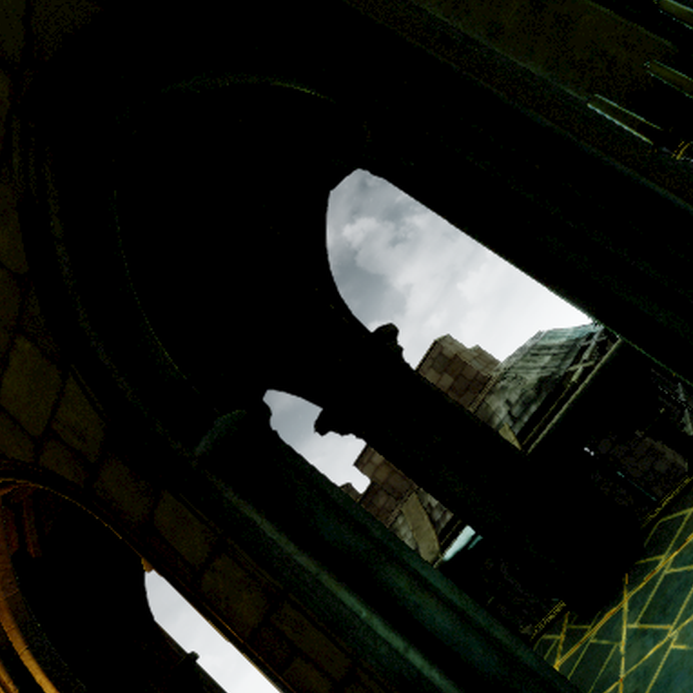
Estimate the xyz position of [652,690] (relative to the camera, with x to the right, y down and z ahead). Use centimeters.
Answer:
(190, 213, 338)

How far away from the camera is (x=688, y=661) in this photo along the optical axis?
3.25m

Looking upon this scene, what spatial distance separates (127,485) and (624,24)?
3273 mm

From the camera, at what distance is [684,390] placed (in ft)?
65.7

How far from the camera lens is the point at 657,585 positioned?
4373 mm

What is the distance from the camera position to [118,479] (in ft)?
11.5

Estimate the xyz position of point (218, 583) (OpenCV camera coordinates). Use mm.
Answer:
(-717, 1359, 3267)

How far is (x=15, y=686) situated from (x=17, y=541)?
3.72 feet

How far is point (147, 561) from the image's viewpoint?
11.8ft

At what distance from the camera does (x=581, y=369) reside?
49.2ft

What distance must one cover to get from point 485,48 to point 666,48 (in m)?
0.59

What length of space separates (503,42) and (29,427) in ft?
11.4

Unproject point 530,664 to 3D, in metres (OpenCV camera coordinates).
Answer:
(1.06, 1.83, 3.17)

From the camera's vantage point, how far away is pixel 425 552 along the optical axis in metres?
16.1

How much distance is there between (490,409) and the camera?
15.6 meters

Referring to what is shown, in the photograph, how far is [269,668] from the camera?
327 cm
